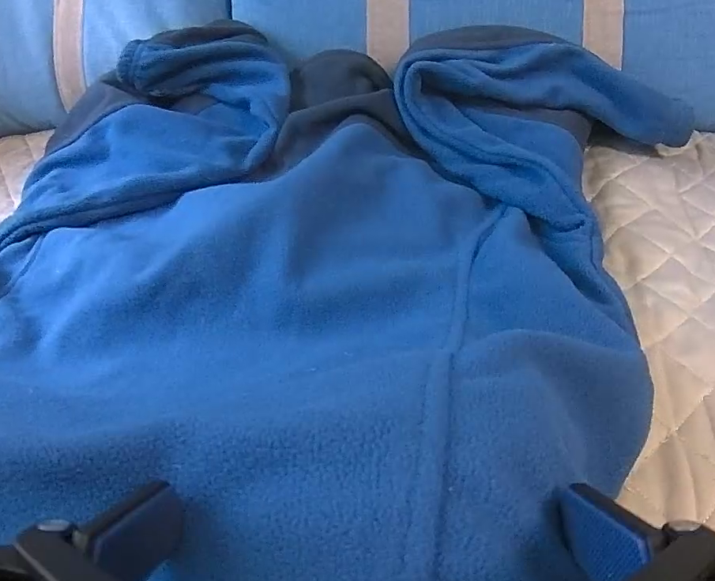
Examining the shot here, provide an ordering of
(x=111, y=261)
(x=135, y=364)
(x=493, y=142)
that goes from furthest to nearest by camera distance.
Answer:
(x=493, y=142) > (x=111, y=261) > (x=135, y=364)

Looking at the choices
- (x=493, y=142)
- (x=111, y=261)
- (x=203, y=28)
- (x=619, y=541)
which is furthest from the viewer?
(x=203, y=28)

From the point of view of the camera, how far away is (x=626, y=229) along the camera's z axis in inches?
16.65

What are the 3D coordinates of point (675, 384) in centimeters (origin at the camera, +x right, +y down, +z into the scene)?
(18.5, 5.1, 30.6)

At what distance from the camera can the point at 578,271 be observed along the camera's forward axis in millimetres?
349

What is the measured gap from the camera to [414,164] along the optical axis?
0.453 metres

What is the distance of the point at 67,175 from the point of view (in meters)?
0.466

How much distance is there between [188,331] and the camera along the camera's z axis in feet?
1.073

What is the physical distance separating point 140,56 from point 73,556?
548 millimetres

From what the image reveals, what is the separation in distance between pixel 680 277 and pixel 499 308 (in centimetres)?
16.7

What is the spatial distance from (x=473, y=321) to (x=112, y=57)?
1.842ft

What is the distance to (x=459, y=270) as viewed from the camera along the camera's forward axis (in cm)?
36.3

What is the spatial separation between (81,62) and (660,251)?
65.9 centimetres

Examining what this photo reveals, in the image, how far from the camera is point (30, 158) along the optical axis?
2.144ft

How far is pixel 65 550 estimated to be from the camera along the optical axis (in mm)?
76

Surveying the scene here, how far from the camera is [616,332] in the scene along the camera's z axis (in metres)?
0.277

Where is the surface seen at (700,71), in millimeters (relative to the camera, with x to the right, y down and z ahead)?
(363, -246, 530)

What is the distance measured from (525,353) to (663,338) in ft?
0.637

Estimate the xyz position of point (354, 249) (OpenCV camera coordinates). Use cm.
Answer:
(-0.2, -2.7, 38.3)

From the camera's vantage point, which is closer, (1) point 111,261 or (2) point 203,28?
(1) point 111,261

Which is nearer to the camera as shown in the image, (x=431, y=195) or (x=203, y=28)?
(x=431, y=195)

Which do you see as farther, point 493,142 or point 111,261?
point 493,142

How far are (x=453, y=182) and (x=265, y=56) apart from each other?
0.671ft
